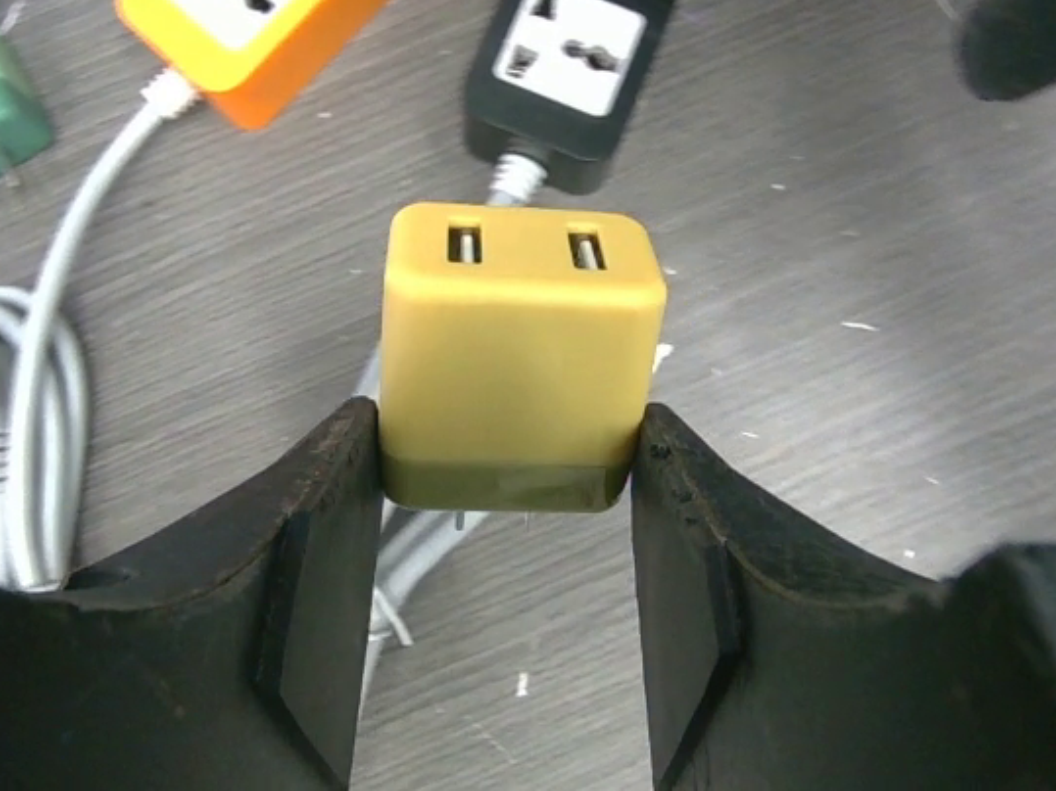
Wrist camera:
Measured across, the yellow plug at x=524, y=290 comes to 1.5 inches.
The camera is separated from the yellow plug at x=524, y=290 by 4.5 inches.
